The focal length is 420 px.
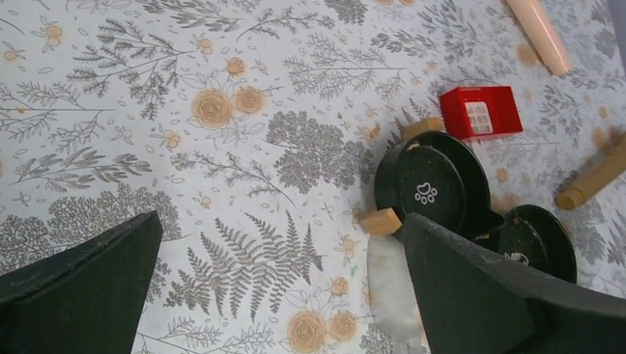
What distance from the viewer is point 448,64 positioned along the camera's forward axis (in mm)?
569

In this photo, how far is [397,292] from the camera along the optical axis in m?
0.45

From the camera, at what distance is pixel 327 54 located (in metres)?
0.49

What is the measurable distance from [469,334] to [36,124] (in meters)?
0.37

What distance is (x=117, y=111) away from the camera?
369 millimetres

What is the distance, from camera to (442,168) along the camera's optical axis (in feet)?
1.60

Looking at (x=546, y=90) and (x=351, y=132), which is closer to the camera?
(x=351, y=132)

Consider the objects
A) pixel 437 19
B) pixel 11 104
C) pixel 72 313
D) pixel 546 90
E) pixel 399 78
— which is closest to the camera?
pixel 72 313

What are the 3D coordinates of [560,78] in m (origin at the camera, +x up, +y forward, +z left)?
(0.155, 0.671, -0.388)

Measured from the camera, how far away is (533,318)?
7.5 cm

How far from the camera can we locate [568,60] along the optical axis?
0.65m

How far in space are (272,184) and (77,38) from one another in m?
0.23

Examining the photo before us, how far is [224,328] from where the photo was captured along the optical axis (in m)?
0.37

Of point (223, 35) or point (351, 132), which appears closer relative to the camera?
point (223, 35)

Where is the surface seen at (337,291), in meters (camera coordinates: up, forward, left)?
(-0.117, 0.428, -0.025)

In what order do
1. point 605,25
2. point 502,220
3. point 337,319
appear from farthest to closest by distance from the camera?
point 605,25 > point 502,220 > point 337,319

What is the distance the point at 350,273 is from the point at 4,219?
1.042 feet

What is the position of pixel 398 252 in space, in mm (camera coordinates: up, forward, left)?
(-83, 465, -93)

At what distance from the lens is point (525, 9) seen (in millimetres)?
633

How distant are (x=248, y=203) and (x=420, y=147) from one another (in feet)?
0.68

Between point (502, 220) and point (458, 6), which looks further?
point (458, 6)

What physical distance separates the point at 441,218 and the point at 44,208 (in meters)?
0.39

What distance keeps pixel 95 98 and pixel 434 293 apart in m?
0.35
